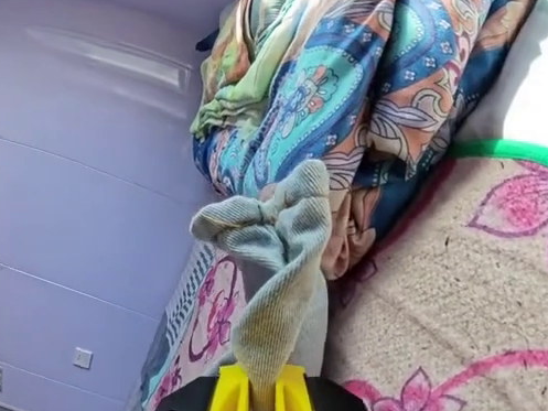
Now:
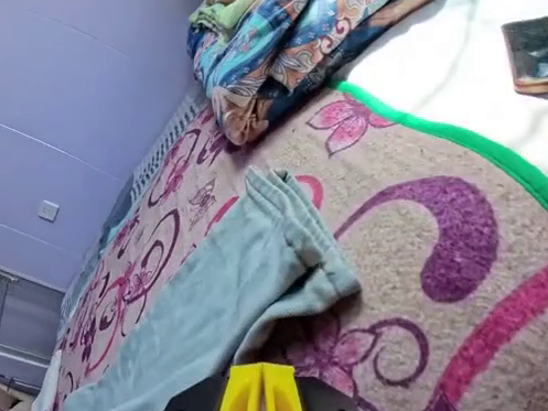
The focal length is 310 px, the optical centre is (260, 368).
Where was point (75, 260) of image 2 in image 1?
[117, 408]
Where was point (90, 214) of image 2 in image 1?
[128, 358]
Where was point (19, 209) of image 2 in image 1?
[51, 358]
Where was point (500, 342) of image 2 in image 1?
out of view
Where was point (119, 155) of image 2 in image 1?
[148, 293]
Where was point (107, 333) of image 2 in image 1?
out of view
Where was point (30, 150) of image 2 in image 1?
[53, 295]
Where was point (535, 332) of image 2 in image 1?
out of view
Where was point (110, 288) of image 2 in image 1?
out of view
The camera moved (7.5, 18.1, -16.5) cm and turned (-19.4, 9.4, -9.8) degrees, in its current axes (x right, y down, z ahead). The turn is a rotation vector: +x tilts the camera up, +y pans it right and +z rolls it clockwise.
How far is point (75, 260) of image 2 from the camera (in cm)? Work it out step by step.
Same point in image 1: (117, 408)
Lens distortion: too large to triangulate
Estimated depth ≈ 166.3 cm
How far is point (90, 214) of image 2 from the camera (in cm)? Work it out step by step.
Same point in image 1: (128, 358)
Lens distortion: too large to triangulate
Estimated depth ≈ 146.0 cm
